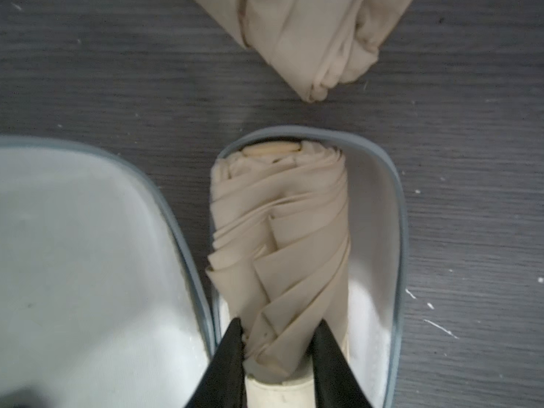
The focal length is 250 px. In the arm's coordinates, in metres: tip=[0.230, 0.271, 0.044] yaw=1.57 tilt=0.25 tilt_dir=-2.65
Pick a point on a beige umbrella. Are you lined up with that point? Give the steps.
Beige umbrella: pixel (281, 252)
Spot straight below the gripper: (289, 330)
Offset right in the picture ≈ -0.001 m
Offset up in the picture ≈ 0.036 m
Picture right, in the arm's axes = (cos(yaw), sin(yaw)) = (cos(1.57), sin(1.57)) = (0.001, 1.000)
Picture up, in the arm's axes = (-sin(yaw), cos(yaw)) = (-1.000, 0.001)
Move = offset right × picture right + offset up × picture up = -0.001 × (0.001, 1.000) + 0.036 × (-1.000, 0.001) = (-0.036, -0.001) m
Goal = tip + move = (0.230, 0.271) + (-0.036, -0.001) = (0.194, 0.270) m
Distance to move = √((-0.036)² + (-0.001)²) = 0.036 m
Lined up (within 0.02 m)? 0.036 ≥ 0.02, so no
